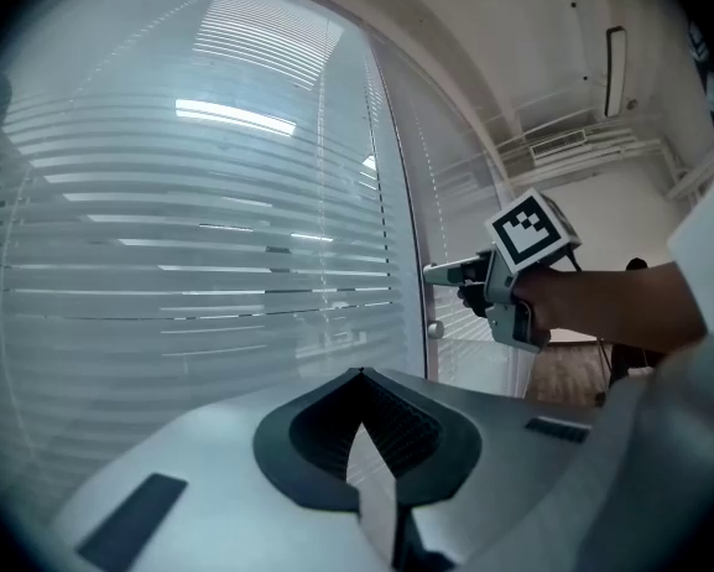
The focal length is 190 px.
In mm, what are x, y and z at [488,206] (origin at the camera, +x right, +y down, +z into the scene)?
(585, -356, 692)

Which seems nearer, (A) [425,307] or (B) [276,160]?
(B) [276,160]

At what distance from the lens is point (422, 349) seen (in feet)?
0.92

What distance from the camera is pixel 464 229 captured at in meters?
0.48

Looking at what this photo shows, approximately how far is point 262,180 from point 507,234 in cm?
25.3

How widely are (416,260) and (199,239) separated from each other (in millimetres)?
284

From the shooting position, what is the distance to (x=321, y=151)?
213 mm

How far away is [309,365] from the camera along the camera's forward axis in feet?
0.59

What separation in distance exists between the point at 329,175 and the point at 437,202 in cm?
30.3

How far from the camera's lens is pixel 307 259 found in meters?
0.19

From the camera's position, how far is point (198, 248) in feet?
0.43

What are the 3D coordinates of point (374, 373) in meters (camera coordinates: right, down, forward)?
(0.009, 0.048, 0.096)

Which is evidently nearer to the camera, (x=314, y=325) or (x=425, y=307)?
(x=314, y=325)

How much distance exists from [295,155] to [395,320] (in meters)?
0.25

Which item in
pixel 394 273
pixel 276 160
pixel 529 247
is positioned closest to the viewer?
pixel 529 247

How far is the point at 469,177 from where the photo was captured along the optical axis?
0.60 metres

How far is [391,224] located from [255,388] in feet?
0.88

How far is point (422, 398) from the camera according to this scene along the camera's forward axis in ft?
0.22

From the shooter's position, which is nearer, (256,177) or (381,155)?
(256,177)

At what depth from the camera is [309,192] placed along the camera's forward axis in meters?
0.20

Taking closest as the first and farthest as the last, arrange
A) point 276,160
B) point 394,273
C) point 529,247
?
point 529,247, point 276,160, point 394,273

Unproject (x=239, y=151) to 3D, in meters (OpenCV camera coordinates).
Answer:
(-0.124, -0.141, 0.151)

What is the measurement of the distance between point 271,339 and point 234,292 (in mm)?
54
